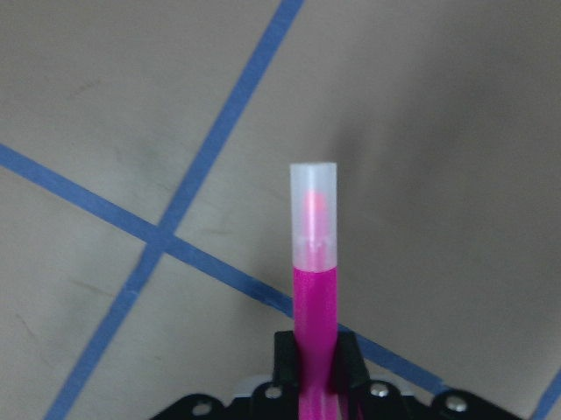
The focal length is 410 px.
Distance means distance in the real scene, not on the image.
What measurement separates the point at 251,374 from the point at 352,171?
126mm

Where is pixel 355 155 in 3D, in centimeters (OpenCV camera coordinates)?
(3.8, -3.0, 21.4)

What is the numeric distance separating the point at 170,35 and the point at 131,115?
44 millimetres

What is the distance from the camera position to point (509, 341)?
0.759 ft

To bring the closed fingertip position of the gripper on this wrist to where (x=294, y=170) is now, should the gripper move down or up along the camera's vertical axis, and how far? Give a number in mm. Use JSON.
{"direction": "up", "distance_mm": 72}

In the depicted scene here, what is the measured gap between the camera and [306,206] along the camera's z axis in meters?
0.142

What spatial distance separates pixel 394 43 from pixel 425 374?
183 millimetres

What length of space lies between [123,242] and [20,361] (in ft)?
0.286

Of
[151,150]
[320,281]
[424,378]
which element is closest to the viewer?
[320,281]

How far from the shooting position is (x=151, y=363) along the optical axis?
0.730 feet

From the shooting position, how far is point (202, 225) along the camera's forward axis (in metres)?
0.215

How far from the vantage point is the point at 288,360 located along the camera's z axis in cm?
13.5

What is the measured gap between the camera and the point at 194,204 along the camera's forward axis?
0.214 meters

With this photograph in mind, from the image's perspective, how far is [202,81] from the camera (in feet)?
0.678

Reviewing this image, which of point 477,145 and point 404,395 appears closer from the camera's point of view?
point 404,395

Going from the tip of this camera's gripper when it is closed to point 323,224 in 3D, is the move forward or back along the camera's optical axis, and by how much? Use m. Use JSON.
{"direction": "back", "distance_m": 0.019}

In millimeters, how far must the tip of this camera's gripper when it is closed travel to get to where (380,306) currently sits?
77

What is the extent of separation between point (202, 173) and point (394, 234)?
0.352 feet

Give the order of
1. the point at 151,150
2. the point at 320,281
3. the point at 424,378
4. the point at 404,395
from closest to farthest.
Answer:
the point at 404,395 < the point at 320,281 < the point at 151,150 < the point at 424,378

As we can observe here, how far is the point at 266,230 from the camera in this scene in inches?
8.54

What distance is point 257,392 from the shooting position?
11.5 cm

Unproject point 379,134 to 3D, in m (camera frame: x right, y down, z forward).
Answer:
(0.051, -0.041, 0.214)

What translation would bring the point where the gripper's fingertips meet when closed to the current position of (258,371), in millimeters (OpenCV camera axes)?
(-26, 32, 66)

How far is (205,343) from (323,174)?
5.17 inches

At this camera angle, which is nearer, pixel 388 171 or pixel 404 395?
pixel 404 395

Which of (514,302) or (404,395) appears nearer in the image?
(404,395)

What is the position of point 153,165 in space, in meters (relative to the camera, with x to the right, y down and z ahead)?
(-0.067, -0.024, 0.210)
